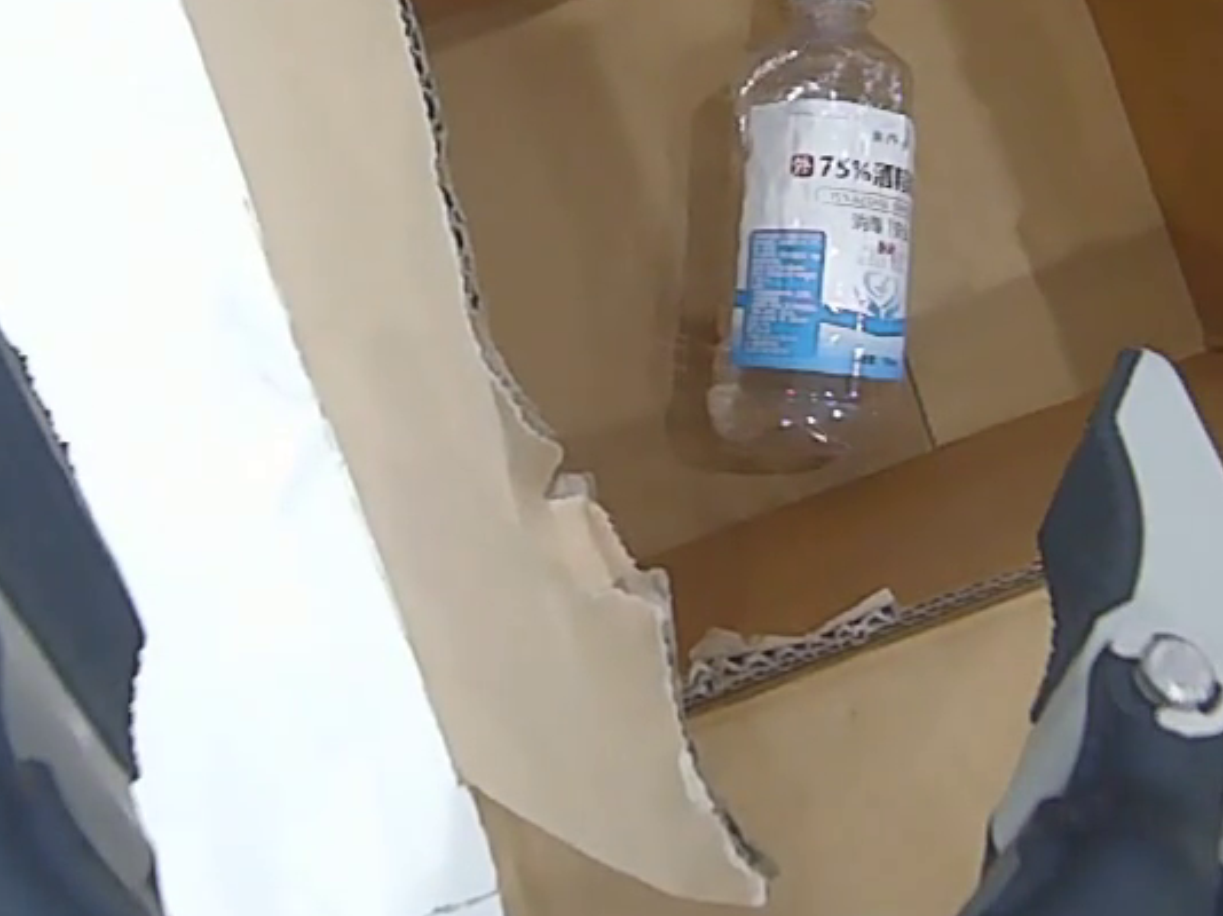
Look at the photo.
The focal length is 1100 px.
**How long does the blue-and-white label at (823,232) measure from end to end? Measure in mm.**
90 millimetres

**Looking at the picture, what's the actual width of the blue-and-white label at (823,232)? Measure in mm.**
55 millimetres

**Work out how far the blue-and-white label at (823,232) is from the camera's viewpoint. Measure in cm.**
35.7 centimetres

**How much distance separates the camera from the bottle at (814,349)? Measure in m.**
0.354 metres

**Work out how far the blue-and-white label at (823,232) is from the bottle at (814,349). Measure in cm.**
3.8 centimetres

